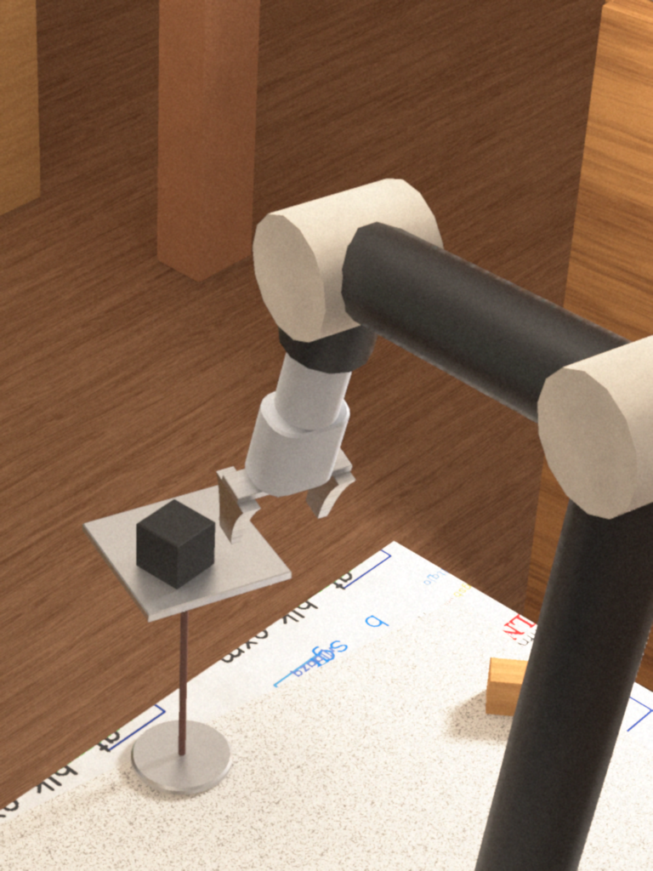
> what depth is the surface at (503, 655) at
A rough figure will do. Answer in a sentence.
I'd say 2.1 metres.
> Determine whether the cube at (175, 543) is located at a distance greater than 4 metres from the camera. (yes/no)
no
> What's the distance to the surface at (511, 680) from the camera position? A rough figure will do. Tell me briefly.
Close to 2.0 metres.
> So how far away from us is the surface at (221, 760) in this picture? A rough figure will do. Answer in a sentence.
Its depth is about 2.0 metres.
